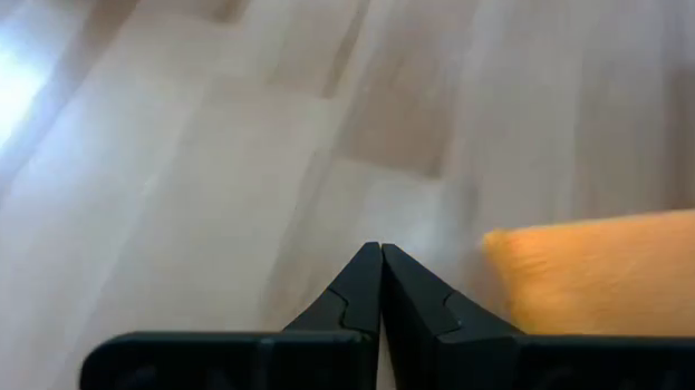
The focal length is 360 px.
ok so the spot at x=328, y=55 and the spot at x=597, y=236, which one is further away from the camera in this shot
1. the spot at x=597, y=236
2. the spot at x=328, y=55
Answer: 2. the spot at x=328, y=55
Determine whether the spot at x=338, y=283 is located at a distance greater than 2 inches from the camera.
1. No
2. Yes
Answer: 2. Yes
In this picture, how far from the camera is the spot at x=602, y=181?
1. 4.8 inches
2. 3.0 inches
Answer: 1. 4.8 inches
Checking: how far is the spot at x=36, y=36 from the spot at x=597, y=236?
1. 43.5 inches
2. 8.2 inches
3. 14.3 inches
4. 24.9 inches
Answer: 2. 8.2 inches
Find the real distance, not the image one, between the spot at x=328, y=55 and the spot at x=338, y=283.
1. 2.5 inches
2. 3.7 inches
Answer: 2. 3.7 inches
